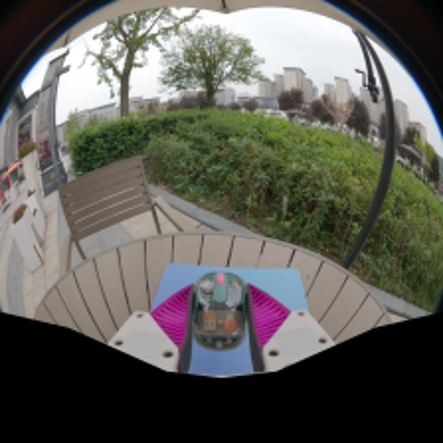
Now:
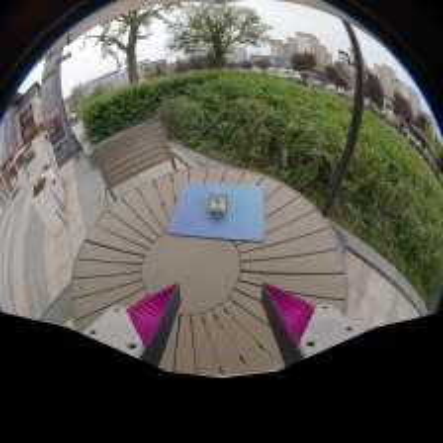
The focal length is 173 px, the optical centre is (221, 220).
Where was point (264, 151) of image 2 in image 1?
[260, 198]
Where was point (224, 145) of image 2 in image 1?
[215, 192]
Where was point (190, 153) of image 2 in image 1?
[177, 200]
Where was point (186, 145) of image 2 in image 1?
[173, 190]
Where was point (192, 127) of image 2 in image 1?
[180, 170]
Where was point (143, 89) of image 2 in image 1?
[132, 125]
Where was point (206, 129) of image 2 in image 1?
[195, 173]
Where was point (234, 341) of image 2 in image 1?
out of view
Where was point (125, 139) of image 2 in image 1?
[97, 177]
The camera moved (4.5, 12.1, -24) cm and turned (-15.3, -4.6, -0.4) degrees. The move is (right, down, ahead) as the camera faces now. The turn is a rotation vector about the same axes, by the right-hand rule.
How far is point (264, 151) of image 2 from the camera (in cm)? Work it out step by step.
Same point in image 1: (260, 198)
Lens distortion: too large to triangulate
Depth by eye ≈ 171.0 cm
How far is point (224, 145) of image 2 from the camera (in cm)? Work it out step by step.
Same point in image 1: (215, 192)
Lens distortion: too large to triangulate
Depth by eye ≈ 209.2 cm
